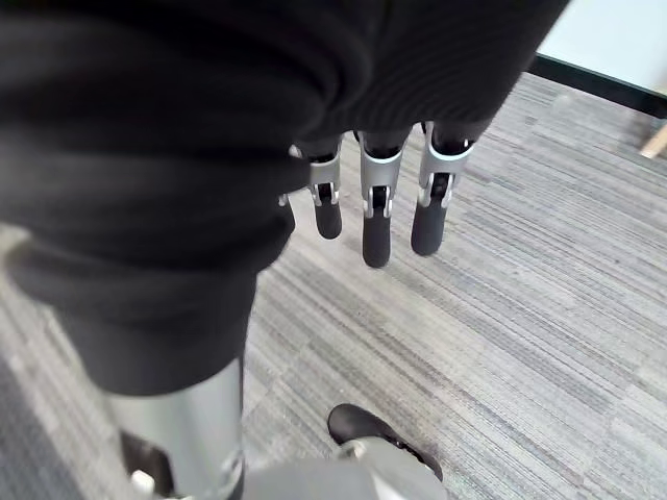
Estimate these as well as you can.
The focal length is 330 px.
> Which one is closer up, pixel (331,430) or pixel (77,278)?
Pixel (77,278)
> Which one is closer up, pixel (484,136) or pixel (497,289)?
Pixel (497,289)
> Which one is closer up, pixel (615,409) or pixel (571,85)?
Pixel (615,409)
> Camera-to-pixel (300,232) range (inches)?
26.8 inches
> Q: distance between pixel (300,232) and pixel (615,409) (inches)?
23.3 inches
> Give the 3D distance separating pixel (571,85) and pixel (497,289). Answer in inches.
20.5 inches
